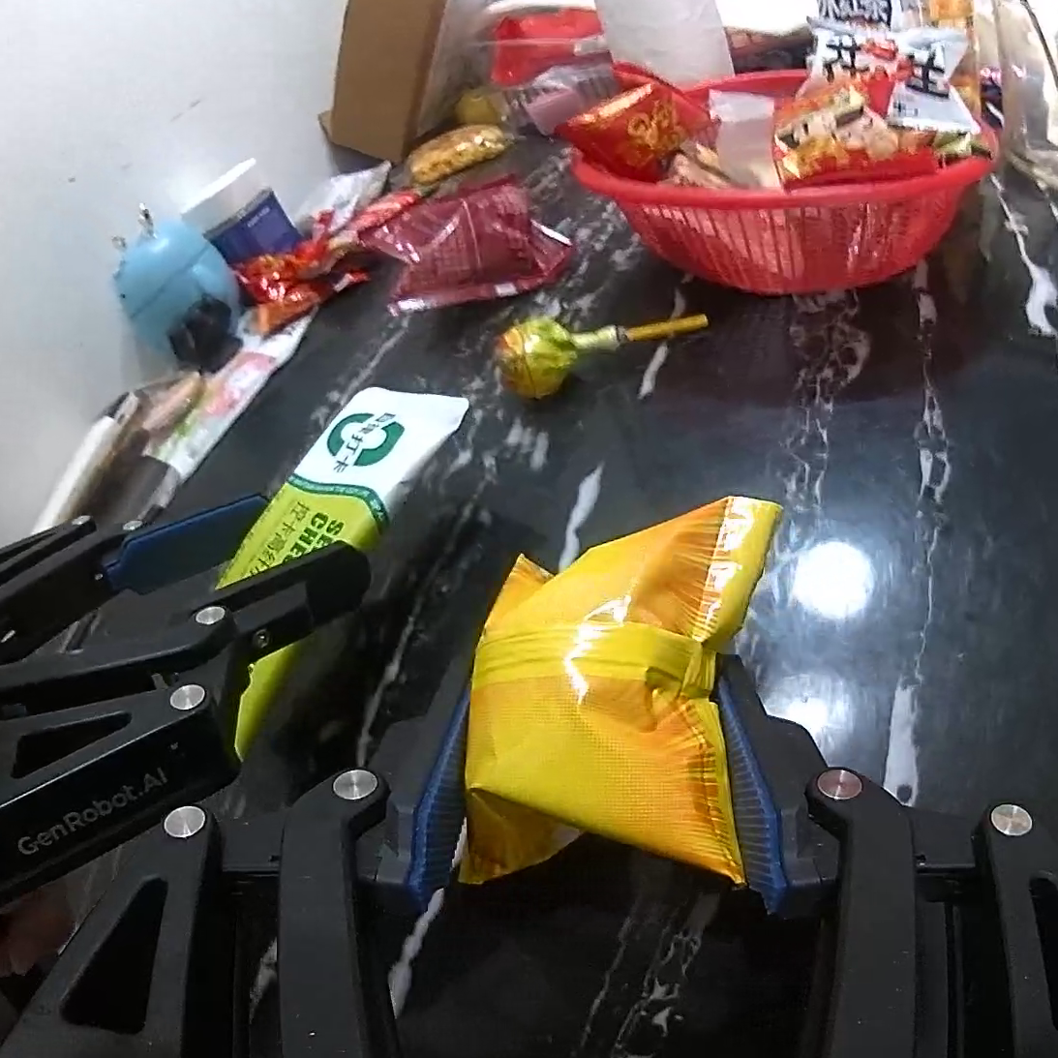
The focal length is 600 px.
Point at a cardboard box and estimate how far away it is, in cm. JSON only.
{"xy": [380, 91], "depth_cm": 42.0}
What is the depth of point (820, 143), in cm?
15.8
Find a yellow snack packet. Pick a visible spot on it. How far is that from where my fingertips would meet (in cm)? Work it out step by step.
Where the fingertips would meet: at (602, 678), depth ≈ 12.9 cm
Yellow snack packet: at (596, 729), depth ≈ 8.5 cm
Ahead = object depth - fingertip depth = 8.5 - 12.9 = -4.4 cm
Right of the fingertips ≈ -0.1 cm
Down from the fingertips ≈ -0.4 cm
Straight-line distance = √(ahead² + right² + down²) = √((-4.4)² + (-0.1)² + (-0.4)²) = 4.4 cm
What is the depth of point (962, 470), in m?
0.149
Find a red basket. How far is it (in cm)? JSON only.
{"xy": [828, 234], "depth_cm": 16.7}
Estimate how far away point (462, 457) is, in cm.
21.0
